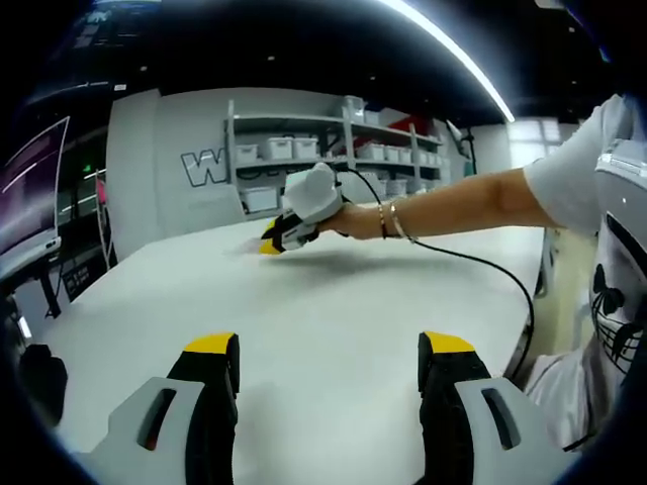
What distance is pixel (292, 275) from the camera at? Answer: About 13 in
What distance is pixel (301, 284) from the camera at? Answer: About 11 in
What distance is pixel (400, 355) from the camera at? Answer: About 5 in
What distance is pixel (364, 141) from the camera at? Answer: About 132 in
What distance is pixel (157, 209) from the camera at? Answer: About 78 in
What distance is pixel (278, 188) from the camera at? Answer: About 116 in
